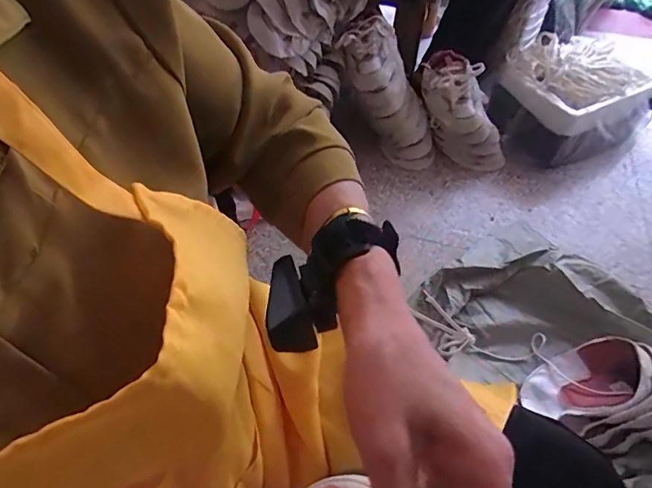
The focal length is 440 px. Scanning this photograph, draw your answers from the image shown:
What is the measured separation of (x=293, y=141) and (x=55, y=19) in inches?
5.65

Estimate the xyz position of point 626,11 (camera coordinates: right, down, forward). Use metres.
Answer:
(0.876, -0.678, 1.309)

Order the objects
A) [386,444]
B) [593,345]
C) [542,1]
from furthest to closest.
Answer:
[542,1]
[593,345]
[386,444]

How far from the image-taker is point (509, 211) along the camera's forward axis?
0.907m

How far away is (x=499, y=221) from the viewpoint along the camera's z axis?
2.982 ft

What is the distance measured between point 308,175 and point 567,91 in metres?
0.792

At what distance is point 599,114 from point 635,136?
0.184 meters

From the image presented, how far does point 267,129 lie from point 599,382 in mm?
668

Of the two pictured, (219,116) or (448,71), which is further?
(448,71)

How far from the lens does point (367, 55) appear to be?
895 millimetres

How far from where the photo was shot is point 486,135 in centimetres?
95.8

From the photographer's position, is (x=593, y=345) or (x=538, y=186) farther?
(x=538, y=186)

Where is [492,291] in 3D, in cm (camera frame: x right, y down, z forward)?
(29.4, 8.4, 78.5)

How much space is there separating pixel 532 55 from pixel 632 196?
0.358 meters

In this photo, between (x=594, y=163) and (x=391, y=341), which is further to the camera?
(x=594, y=163)

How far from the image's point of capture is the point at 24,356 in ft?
0.582

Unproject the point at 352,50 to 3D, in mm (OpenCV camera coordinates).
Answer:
(53, -394, 906)

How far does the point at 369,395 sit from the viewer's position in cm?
19.4

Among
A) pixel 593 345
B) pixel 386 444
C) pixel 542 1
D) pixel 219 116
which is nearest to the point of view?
pixel 386 444

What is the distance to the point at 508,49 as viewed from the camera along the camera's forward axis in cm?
95.2

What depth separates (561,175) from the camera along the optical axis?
36.39 inches

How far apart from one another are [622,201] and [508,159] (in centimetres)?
24.0

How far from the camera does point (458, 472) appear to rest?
0.582 ft
